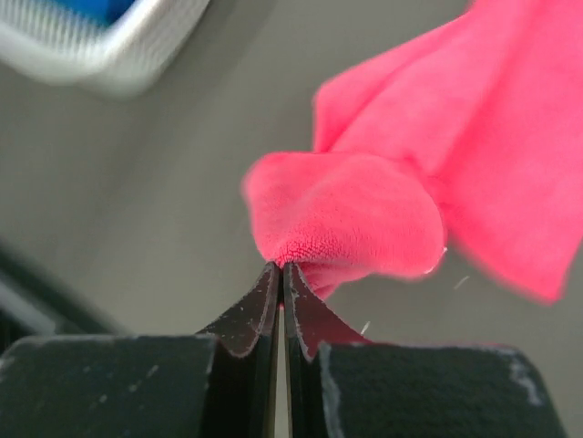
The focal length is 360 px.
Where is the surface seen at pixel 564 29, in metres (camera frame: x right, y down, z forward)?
(0.223, -0.157, 0.289)

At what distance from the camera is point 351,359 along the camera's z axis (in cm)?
3.3

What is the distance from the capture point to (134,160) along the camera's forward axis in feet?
1.166

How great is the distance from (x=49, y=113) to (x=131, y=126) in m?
0.102

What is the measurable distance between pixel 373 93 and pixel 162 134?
20.6cm

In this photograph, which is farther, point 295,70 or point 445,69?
point 295,70

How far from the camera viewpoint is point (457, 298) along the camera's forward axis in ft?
0.947

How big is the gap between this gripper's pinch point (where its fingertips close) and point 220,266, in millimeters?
188

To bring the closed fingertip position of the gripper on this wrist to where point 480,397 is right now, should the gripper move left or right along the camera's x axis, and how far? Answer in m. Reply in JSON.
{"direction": "right", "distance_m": 0.020}

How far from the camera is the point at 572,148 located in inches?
11.02

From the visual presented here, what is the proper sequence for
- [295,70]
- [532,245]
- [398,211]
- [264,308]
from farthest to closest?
[295,70] → [532,245] → [398,211] → [264,308]

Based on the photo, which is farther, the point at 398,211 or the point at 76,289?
the point at 76,289

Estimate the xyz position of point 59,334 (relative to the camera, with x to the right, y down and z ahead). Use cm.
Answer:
(-22.7, 11.0, 34.6)

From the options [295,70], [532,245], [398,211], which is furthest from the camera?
[295,70]

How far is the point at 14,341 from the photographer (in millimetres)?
343

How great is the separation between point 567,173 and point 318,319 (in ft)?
0.957

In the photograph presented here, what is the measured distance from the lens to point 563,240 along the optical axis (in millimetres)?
275

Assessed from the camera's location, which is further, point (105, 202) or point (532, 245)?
point (105, 202)

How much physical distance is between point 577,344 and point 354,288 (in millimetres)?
172

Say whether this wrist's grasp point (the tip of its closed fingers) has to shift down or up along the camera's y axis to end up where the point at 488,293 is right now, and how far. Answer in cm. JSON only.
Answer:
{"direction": "down", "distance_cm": 3.7}

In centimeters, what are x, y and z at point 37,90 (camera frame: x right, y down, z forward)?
(-27.8, -14.4, 38.6)

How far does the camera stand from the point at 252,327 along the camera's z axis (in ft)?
0.271

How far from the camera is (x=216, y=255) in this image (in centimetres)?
32.8

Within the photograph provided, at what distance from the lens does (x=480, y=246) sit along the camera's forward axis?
285 mm

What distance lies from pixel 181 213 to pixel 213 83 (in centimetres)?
13.1

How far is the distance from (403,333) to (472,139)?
0.550ft

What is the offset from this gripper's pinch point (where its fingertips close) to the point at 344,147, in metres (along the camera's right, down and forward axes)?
(0.046, -0.079, 0.132)
